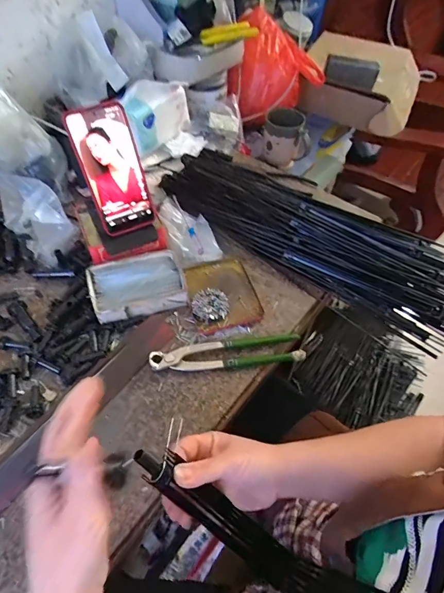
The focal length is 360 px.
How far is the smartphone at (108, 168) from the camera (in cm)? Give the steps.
Edges: (90, 106), (132, 231)
Physical size across the line of sight ~ 18.0 cm
Apparent size = sqrt((132 - 90)**2 + (231 - 106)**2) = 132 px
Depth = focal length * physical size / apparent size = 360 * 18.0 / 132 = 49.1 cm
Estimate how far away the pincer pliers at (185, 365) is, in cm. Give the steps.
Edges: (151, 366), (303, 349)
Physical size across the line of sight ~ 20.1 cm
Apparent size = sqrt((303 - 151)**2 + (366 - 349)**2) = 153 px
Depth = focal length * physical size / apparent size = 360 * 20.1 / 153 = 47.3 cm
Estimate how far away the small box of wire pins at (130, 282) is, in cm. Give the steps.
Edges: (90, 298), (183, 276)
Physical size across the line of sight ~ 13.9 cm
Apparent size = sqrt((183 - 90)**2 + (298 - 276)**2) = 96 px
Depth = focal length * physical size / apparent size = 360 * 13.9 / 96 = 52.1 cm
